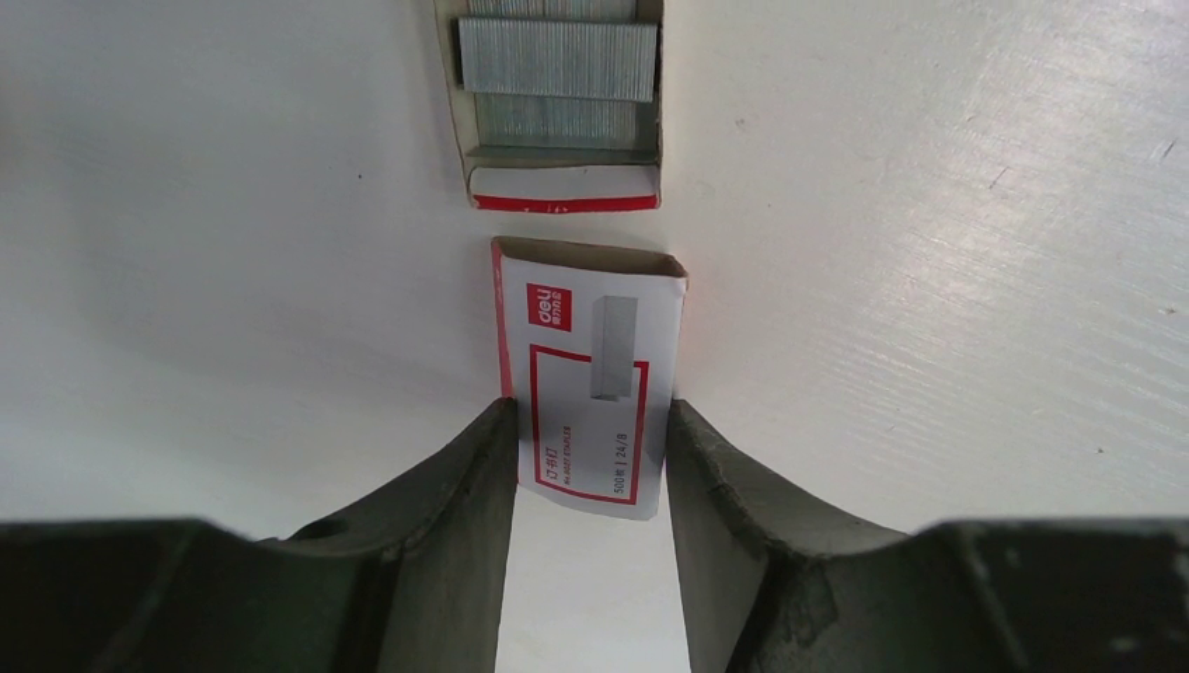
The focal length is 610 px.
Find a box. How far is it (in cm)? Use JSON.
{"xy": [588, 297], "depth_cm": 12.3}
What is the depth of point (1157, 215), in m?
0.111
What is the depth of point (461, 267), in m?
0.138
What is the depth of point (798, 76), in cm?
10.7
